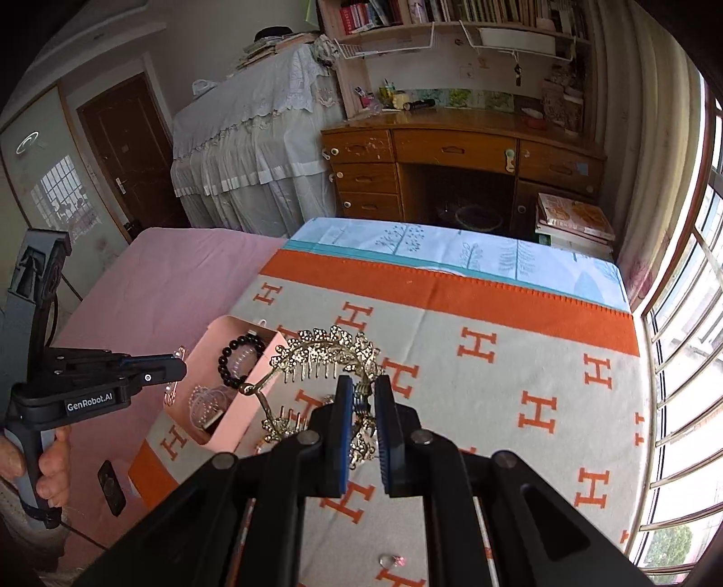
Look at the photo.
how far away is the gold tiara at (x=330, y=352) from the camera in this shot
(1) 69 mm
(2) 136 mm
(2)
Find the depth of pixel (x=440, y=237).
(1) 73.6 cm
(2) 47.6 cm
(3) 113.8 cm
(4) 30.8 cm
(2)
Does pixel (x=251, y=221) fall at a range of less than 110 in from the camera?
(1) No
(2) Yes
(2)
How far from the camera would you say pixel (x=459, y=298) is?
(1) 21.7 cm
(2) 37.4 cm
(2)
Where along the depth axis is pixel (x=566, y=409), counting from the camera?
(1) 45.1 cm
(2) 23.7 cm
(2)
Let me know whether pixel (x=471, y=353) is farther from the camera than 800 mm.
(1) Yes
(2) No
(2)
